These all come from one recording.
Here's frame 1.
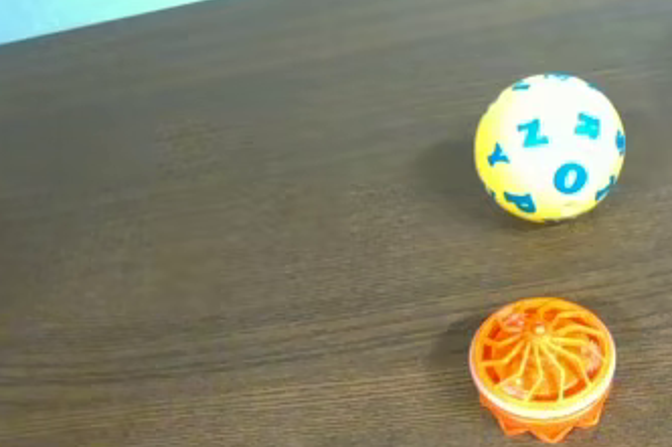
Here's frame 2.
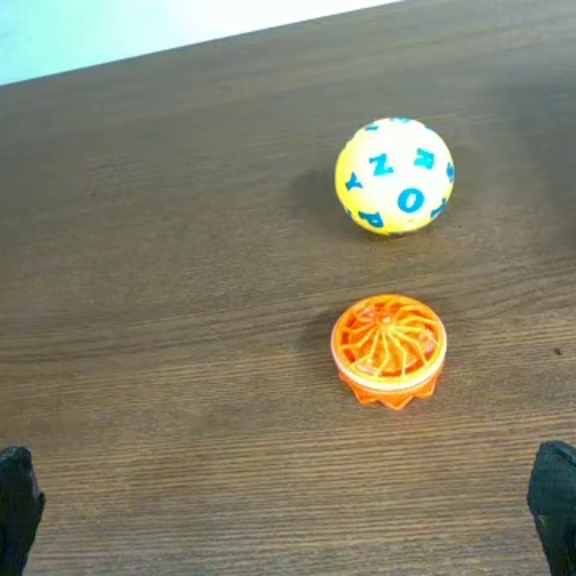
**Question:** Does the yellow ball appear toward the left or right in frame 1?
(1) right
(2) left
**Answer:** 1

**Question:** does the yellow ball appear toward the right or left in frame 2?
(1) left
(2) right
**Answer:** 2

